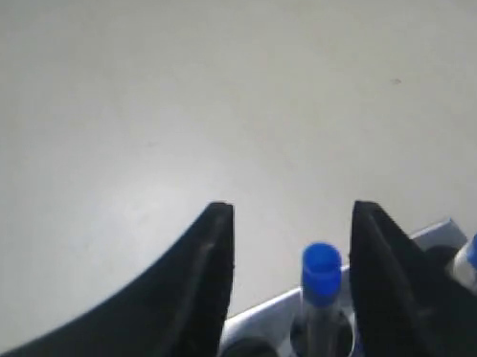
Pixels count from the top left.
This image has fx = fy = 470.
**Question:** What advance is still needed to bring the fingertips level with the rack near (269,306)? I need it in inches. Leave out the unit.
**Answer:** 1.1

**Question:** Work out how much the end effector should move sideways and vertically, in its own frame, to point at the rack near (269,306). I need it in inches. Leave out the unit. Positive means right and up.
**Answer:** [-0.3, -1.9]

